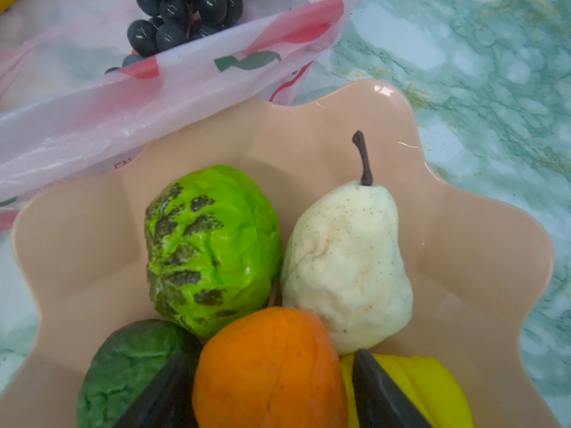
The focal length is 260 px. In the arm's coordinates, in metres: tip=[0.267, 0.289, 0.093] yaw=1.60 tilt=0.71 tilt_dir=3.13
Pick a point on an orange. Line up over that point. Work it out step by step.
Orange: pixel (269, 392)
Going straight down, the gripper lands at: (264, 365)
Offset right in the picture ≈ 0.001 m
Offset up in the picture ≈ 0.000 m
Picture right, in the arm's axes = (cos(yaw), sin(yaw)) = (cos(1.60), sin(1.60)) = (-0.029, 1.000)
Picture up, in the arm's axes = (-sin(yaw), cos(yaw)) = (-1.000, -0.029)
Move = offset right × picture right + offset up × picture up = 0.001 × (-0.029, 1.000) + 0.000 × (-1.000, -0.029) = (0.000, 0.001) m
New position = tip + move = (0.267, 0.289) + (0.000, 0.001) = (0.267, 0.290) m
Distance to move = √(0.000² + 0.001²) = 0.001 m
Lined up already (within 0.02 m)? 0.001 < 0.02, so yes
